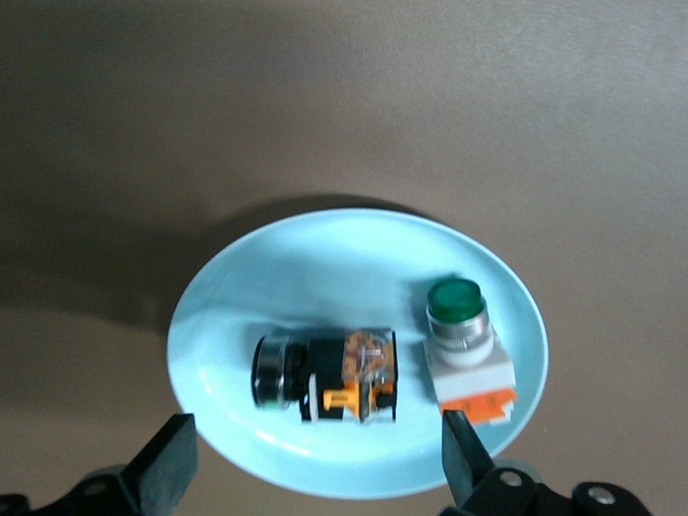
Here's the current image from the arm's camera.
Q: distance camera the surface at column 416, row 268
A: 0.195 meters.
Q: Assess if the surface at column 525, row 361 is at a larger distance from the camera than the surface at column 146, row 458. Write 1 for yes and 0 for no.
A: 1
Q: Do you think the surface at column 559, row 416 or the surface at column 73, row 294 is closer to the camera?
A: It's the surface at column 73, row 294.
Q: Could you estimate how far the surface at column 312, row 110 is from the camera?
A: It's 0.164 meters away.
